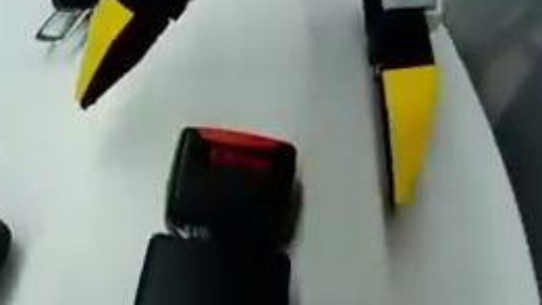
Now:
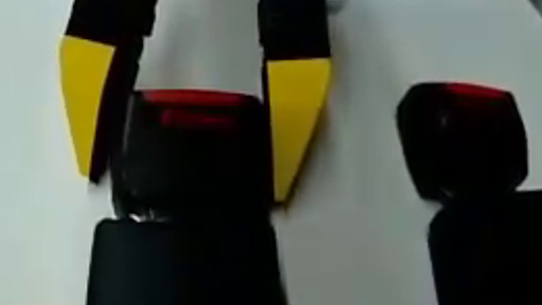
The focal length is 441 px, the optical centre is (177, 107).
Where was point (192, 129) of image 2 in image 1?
moved
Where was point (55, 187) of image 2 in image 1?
out of view
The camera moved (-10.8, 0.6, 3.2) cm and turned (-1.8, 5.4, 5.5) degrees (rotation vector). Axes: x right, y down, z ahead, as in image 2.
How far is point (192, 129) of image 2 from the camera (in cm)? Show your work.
Same point in image 1: it moved, so can't triangulate
Estimated depth ≈ 13.9 cm
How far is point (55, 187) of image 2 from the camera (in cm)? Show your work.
Same point in image 1: out of view, so can't triangulate
Estimated depth ≈ 15.9 cm
